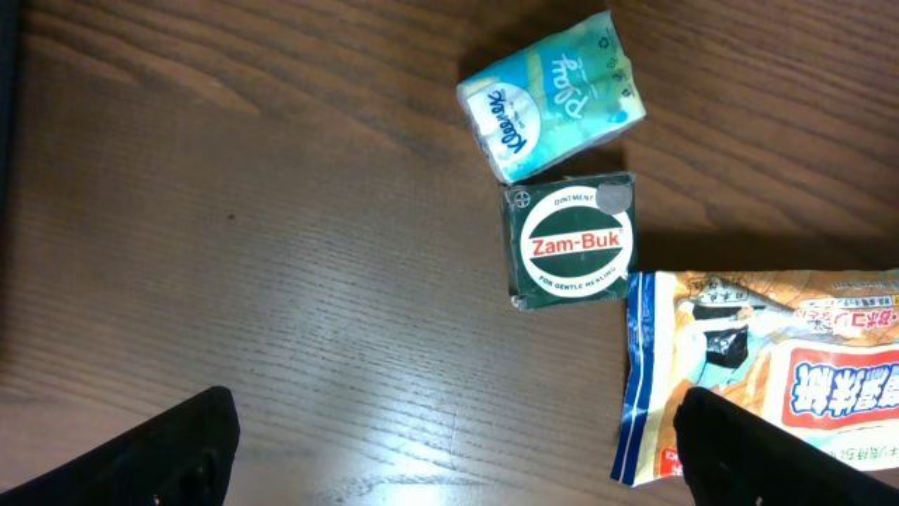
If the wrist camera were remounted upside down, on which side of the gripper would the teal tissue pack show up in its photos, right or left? left
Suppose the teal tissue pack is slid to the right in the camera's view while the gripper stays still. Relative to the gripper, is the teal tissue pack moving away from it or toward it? away from it
